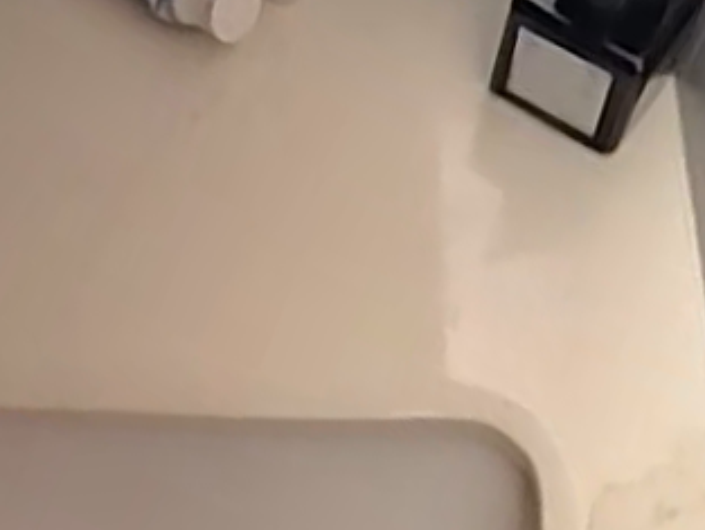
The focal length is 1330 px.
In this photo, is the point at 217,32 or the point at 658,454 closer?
the point at 658,454

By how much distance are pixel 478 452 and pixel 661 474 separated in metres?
0.07

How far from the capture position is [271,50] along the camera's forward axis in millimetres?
622

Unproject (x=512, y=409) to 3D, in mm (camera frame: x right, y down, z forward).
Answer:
(66, 59, 548)

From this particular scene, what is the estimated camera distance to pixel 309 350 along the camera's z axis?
1.832 ft

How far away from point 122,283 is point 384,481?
0.449 ft

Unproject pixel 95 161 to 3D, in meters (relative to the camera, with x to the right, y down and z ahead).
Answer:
(-0.112, -0.045, 0.575)

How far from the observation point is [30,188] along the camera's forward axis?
567mm

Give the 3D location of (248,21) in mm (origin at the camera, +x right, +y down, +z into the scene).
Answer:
(-47, -111, 602)

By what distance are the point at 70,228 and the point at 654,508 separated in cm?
26.4

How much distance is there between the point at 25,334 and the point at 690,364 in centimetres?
27.4

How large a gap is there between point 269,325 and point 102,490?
0.11m

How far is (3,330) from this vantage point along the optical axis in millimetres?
537

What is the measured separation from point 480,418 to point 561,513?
0.168ft

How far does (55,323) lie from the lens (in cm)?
53.8

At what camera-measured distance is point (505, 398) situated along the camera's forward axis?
1.810 ft

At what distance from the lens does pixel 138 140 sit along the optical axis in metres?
0.58

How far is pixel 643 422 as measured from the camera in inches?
21.26

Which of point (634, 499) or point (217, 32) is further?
point (217, 32)

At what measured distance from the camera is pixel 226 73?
1.996 ft
